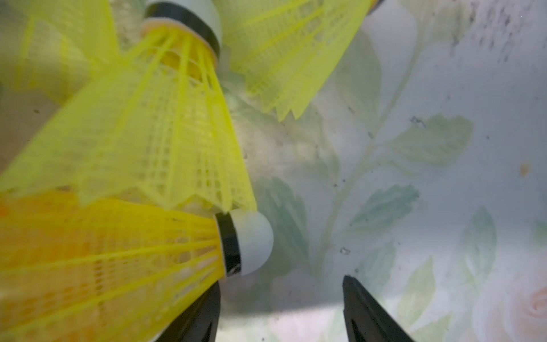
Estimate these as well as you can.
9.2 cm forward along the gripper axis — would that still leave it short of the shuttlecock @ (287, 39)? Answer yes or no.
No

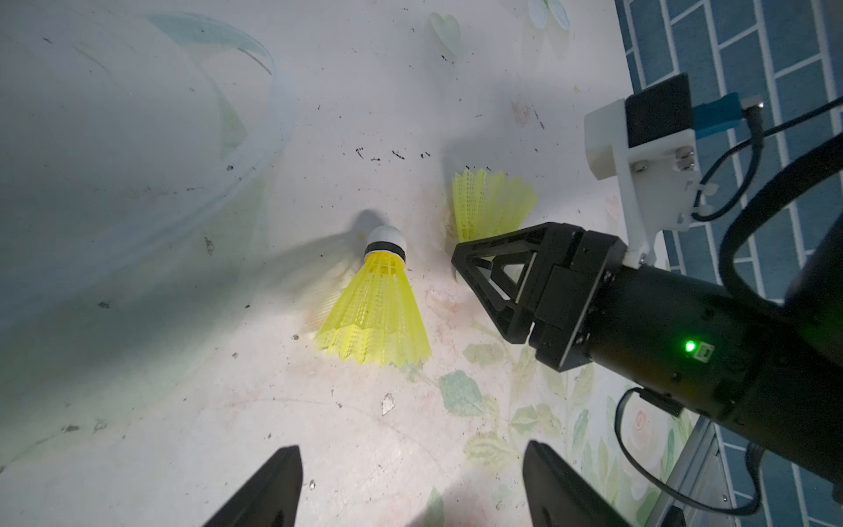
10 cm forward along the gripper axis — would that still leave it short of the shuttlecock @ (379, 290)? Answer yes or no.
No

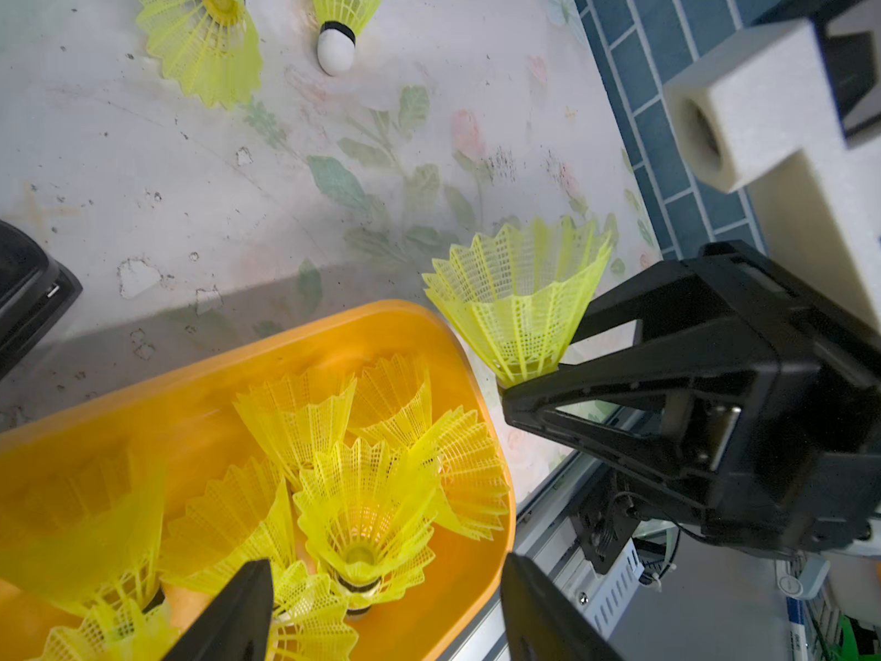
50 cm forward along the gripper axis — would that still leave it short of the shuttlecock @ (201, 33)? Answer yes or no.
No

